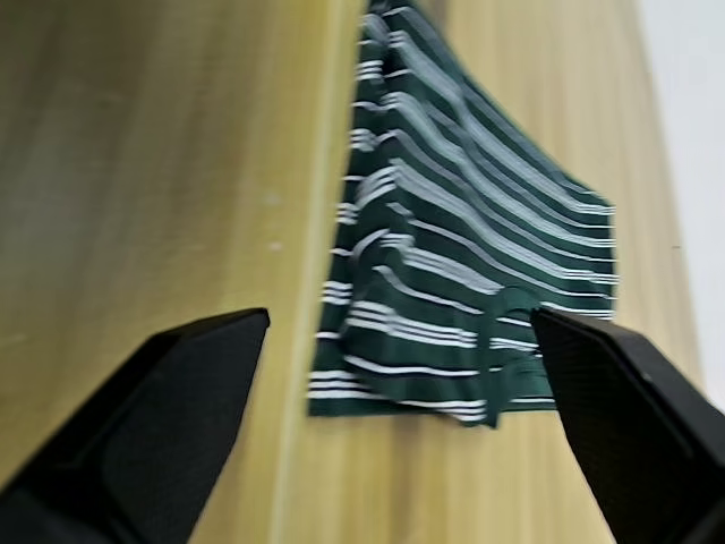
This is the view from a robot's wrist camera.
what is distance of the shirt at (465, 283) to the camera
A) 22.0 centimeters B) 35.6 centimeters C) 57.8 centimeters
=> A) 22.0 centimeters
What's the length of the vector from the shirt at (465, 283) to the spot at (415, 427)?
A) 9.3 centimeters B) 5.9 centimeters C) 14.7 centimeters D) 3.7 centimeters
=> A) 9.3 centimeters
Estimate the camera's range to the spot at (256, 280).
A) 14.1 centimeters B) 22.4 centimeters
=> A) 14.1 centimeters
